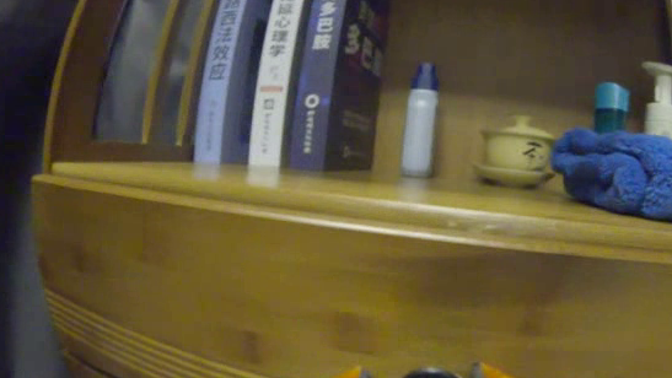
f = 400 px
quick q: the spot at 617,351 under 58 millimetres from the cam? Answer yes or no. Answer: no
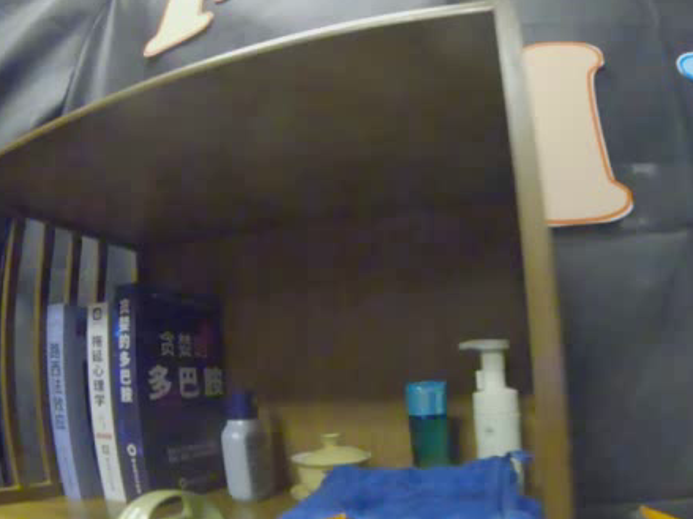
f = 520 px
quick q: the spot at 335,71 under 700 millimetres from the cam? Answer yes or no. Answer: yes
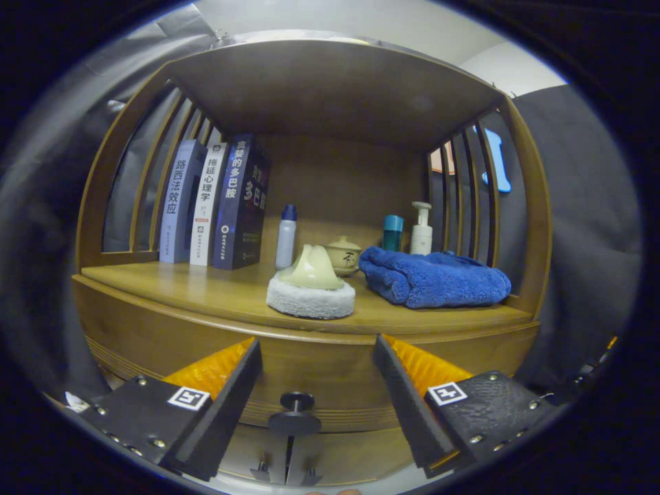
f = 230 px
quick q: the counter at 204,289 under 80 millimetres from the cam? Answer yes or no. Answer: no
